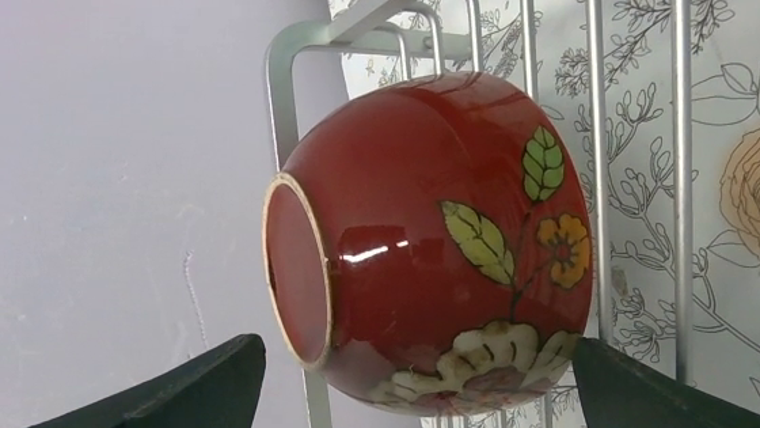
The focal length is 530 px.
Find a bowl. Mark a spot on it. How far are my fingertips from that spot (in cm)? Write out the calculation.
Where the fingertips would meet: at (418, 346), depth ≈ 14.9 cm
Bowl: at (426, 242), depth ≈ 12.7 cm
Forward = object depth - fingertip depth = 12.7 - 14.9 = -2.2 cm
Right of the fingertips ≈ 0.2 cm
Down from the fingertips ≈ -2.7 cm
Straight-line distance = √(forward² + right² + down²) = √((-2.2)² + 0.2² + (-2.7)²) = 3.5 cm
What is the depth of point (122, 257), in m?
0.32
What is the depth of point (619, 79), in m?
0.18
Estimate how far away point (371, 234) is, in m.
0.13
